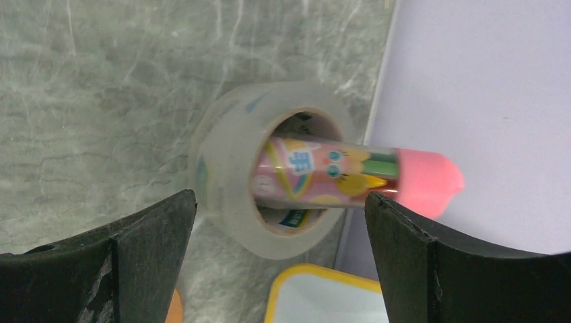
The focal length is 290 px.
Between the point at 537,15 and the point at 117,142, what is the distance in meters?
0.343

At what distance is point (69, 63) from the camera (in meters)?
0.131

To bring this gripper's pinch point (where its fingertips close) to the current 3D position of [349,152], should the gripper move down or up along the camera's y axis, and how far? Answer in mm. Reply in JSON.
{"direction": "up", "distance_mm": 23}

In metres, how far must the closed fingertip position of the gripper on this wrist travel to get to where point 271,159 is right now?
0.026

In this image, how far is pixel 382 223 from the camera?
0.392 feet

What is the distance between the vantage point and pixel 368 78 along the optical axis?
0.932 feet

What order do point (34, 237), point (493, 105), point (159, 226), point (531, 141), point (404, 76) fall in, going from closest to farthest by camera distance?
point (159, 226), point (34, 237), point (531, 141), point (493, 105), point (404, 76)

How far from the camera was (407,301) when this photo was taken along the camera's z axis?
0.094 m

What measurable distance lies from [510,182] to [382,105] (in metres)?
0.154

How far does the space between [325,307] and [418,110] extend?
0.226 metres

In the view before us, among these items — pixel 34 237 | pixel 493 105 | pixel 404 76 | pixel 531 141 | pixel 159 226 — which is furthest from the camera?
pixel 404 76

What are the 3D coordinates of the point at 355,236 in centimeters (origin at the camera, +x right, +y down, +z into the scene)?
(7.5, 8.8, 33.7)

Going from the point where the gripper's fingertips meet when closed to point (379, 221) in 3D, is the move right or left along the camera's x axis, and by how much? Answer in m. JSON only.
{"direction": "right", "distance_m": 0.043}

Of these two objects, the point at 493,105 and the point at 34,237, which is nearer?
the point at 34,237

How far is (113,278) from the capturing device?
0.082 meters

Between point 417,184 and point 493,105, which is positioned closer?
point 417,184

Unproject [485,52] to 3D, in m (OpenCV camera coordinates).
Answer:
(0.188, -0.104, 0.278)

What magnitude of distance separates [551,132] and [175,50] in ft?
0.948

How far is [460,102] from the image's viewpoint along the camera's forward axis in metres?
0.289

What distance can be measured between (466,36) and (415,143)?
0.118m

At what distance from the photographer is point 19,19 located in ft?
0.389

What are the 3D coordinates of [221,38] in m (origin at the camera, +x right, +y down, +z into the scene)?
(-0.042, -0.074, 0.177)

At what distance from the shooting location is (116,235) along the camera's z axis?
8.6cm

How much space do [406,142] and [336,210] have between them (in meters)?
0.159

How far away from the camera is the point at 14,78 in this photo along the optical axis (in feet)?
0.395

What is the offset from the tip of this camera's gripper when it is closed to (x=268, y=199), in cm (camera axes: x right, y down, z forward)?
(-0.8, 0.5, 2.5)

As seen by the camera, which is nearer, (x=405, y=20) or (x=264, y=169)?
(x=264, y=169)
